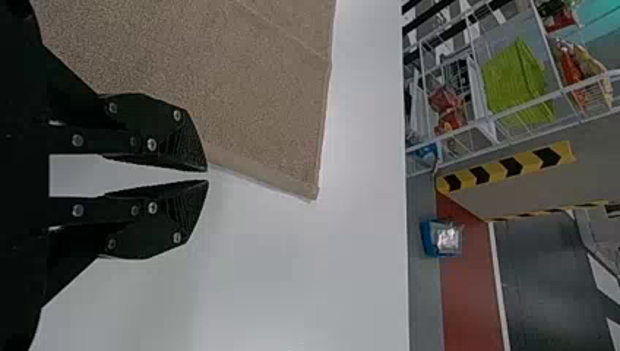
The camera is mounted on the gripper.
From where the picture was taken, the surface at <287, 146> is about 345 millimetres away.
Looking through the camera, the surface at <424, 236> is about 1945 millimetres away.
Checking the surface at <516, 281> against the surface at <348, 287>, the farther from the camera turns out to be the surface at <516, 281>.
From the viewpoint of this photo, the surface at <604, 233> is 5143 millimetres away.
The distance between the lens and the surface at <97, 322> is 199 millimetres.
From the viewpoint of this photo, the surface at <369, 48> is 539 millimetres away.
